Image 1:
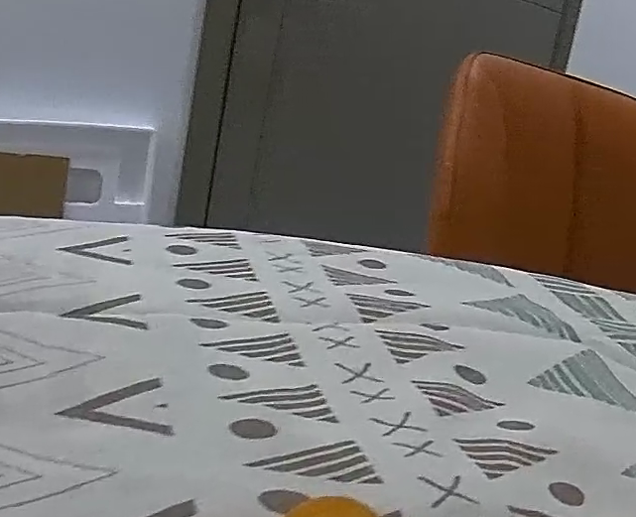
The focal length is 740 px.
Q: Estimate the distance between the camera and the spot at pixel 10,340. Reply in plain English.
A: The camera is separated from the spot at pixel 10,340 by 0.299 m.
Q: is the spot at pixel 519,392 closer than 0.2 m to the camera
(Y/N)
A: N
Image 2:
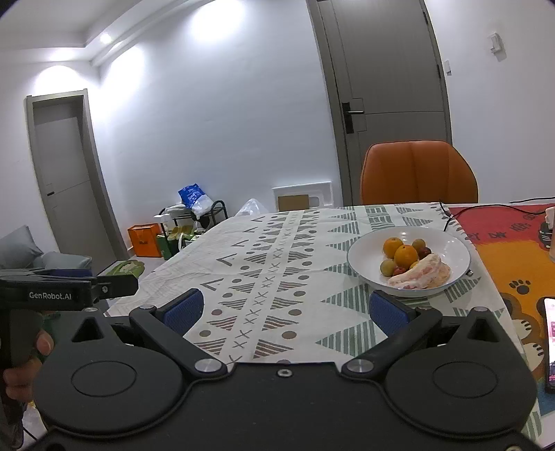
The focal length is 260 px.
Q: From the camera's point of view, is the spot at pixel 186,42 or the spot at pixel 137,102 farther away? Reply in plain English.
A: Of the spot at pixel 137,102 and the spot at pixel 186,42, the camera is farther from the spot at pixel 137,102.
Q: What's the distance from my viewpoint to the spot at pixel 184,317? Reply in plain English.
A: The distance from the camera to the spot at pixel 184,317 is 0.108 m.
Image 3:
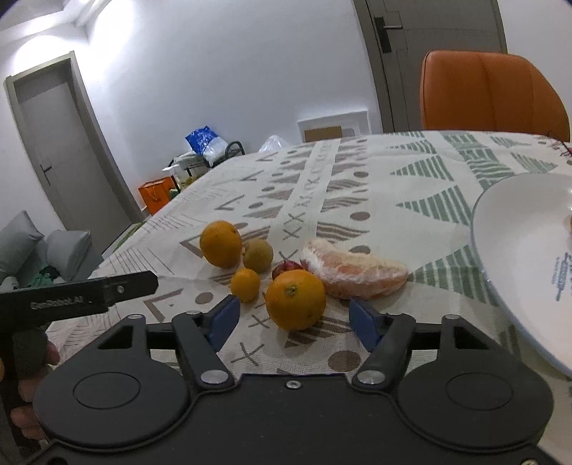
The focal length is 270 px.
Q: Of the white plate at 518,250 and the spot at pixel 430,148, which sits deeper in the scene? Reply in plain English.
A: Between the white plate at 518,250 and the spot at pixel 430,148, the object deeper in the scene is the spot at pixel 430,148.
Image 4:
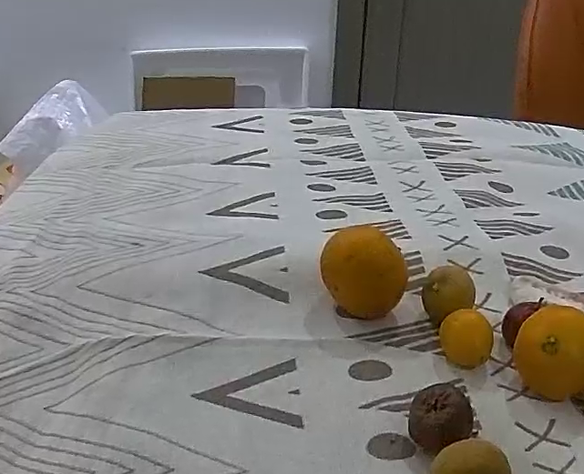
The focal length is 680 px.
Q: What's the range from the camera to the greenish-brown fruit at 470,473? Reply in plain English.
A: The camera is separated from the greenish-brown fruit at 470,473 by 0.202 m.
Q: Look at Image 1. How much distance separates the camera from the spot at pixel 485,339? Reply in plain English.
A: The distance from the camera to the spot at pixel 485,339 is 0.398 m.
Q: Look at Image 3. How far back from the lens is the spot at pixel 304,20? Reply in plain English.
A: The picture puts the spot at pixel 304,20 at a depth of 1.175 m.
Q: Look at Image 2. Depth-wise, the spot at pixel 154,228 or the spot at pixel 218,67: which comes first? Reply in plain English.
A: Of the spot at pixel 154,228 and the spot at pixel 218,67, the lower depth value goes to the spot at pixel 218,67.
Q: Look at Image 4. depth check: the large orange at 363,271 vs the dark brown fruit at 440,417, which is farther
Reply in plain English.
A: Of the large orange at 363,271 and the dark brown fruit at 440,417, the camera is farther from the large orange.
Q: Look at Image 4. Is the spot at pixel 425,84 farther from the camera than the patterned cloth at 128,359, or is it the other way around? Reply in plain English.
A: Checking the spot at pixel 425,84 against the patterned cloth at 128,359, the farther from the camera turns out to be the spot at pixel 425,84.
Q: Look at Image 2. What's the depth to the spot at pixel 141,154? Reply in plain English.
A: The spot at pixel 141,154 lies at roughly 2.209 m from the camera.
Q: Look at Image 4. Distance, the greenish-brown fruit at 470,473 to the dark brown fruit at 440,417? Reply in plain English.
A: The estimated distance from the dark brown fruit at 440,417 to the greenish-brown fruit at 470,473 is 0.028 m.
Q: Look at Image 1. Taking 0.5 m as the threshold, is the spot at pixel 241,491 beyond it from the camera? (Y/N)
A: N
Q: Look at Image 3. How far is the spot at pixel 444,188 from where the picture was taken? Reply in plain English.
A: From where the picture was taken, the spot at pixel 444,188 is about 0.239 m away.
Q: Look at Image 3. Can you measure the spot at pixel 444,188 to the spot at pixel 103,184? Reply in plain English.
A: From the spot at pixel 444,188 to the spot at pixel 103,184 it is 2.794 m.
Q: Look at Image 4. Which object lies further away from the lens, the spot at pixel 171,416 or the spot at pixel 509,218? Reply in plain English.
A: Out of the spot at pixel 171,416 and the spot at pixel 509,218, the one further from the camera is the spot at pixel 509,218.
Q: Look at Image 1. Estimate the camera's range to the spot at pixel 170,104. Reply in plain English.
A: The range from the camera to the spot at pixel 170,104 is 1.577 m.
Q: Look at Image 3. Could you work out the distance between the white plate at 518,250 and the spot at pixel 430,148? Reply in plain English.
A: The white plate at 518,250 and the spot at pixel 430,148 sit about 0.221 m from each other.
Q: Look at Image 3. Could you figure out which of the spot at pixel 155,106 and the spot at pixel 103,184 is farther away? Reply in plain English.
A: For the spot at pixel 155,106 versus the spot at pixel 103,184, the deeper object is the spot at pixel 103,184.
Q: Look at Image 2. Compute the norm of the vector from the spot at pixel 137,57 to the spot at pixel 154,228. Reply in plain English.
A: The direct distance between the spot at pixel 137,57 and the spot at pixel 154,228 works out to 1.756 m.
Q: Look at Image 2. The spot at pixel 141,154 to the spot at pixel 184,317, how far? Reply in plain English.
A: The vector from the spot at pixel 141,154 to the spot at pixel 184,317 has a length of 2.632 m.
